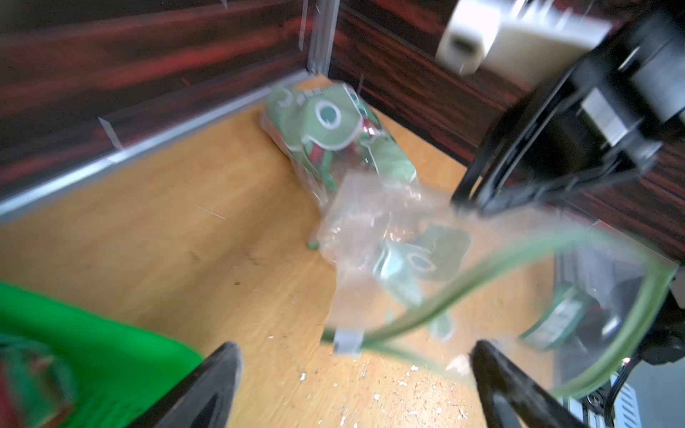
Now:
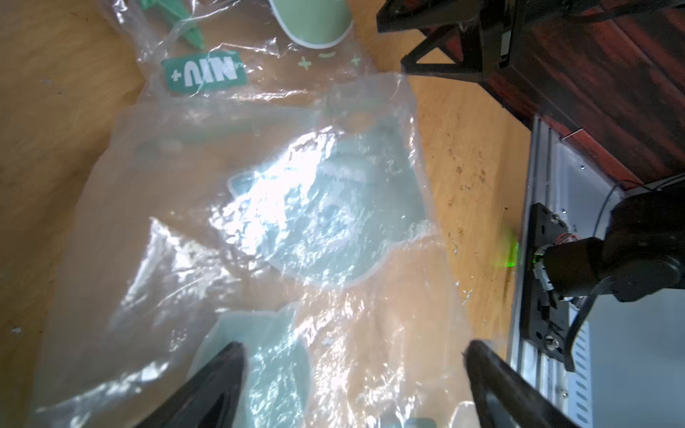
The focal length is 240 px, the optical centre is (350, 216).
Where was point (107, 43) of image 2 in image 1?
[293, 197]
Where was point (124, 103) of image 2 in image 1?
[302, 225]
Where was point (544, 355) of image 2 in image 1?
[590, 411]
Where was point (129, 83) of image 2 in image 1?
[303, 215]
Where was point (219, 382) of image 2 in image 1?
on the gripper
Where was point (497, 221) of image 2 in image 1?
[531, 296]
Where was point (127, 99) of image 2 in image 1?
[303, 223]
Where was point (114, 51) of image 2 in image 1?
[296, 200]
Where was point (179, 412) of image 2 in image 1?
on the gripper
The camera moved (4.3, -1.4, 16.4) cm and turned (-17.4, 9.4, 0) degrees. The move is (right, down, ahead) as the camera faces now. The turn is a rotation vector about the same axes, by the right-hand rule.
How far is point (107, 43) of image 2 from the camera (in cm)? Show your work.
Same point in image 1: (293, 197)
Lens distortion: small, but non-square pixels can throw off triangulation
Estimated depth ≈ 20.4 cm
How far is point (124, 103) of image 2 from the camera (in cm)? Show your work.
Same point in image 1: (302, 225)
Lens distortion: small
With the camera's turn undone = (302, 225) rotated by (17.4, -9.4, 0) degrees = (256, 149)
Shift in x = 256 - 124 = 132 px
Pixels from centre = 256 - 350 = -94 px
Depth = (focal length * move right - pixels from centre * move ahead) / shift = (240 * 4.3 - (-94) * 16.4) / 132 = (1032 - (-1541.6)) / 132 = 2573.6 / 132 = 19.5 cm
